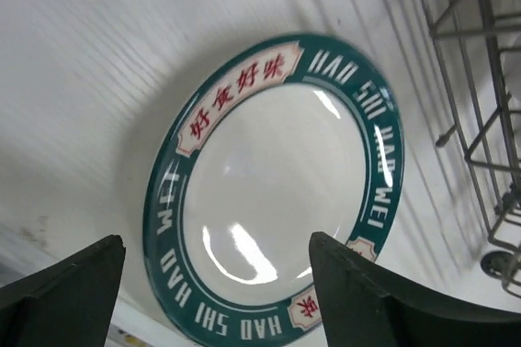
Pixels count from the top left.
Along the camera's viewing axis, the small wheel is 42.6 cm out.
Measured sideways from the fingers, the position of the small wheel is 32.1 cm to the right.
